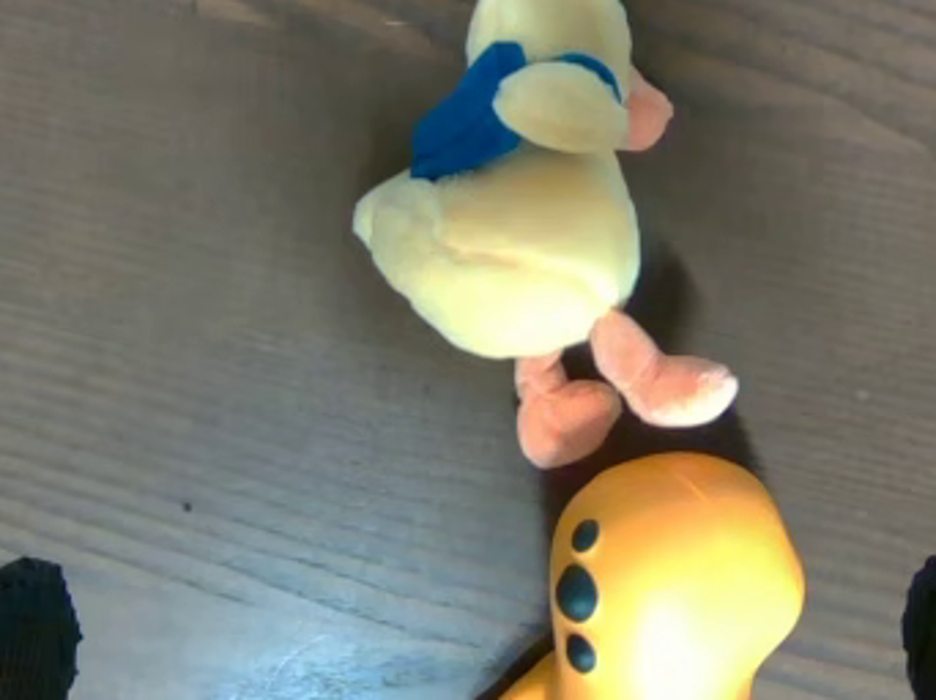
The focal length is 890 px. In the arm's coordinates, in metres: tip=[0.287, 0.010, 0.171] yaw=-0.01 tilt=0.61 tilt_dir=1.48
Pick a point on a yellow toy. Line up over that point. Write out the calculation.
Yellow toy: pixel (677, 567)
Spot straight below the gripper: (442, 497)
Gap right in the picture: about 0.056 m
Gap up in the picture: about -0.012 m
Picture right, in the arm's axes = (cos(yaw), sin(yaw)) = (cos(-0.01), sin(-0.01)) = (1.000, -0.010)
Picture up, in the arm's axes = (-sin(yaw), cos(yaw)) = (0.010, 1.000)
Move = gap right * picture right + gap up * picture up = 0.056 * (1.000, -0.010) + (-0.012) * (0.010, 1.000) = (0.056, -0.013) m
Target = tip + move = (0.287, 0.010) + (0.056, -0.013) = (0.343, -0.003) m
Length of the move = sqrt(0.056^2 + (-0.013)^2) = 0.057 m
Lined up before moving (within 0.02 m)? 0.057 >= 0.02, so no
